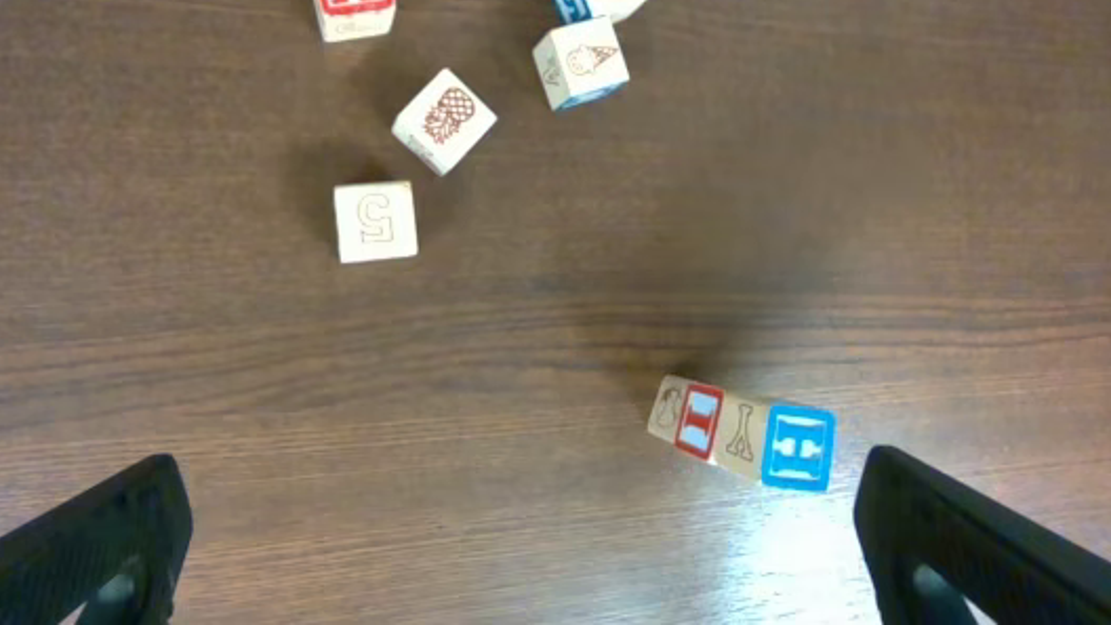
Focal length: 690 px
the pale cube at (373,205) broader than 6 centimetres No.
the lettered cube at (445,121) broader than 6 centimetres No.
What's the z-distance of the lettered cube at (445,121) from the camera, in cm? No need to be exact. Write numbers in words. Twenty-eight centimetres.
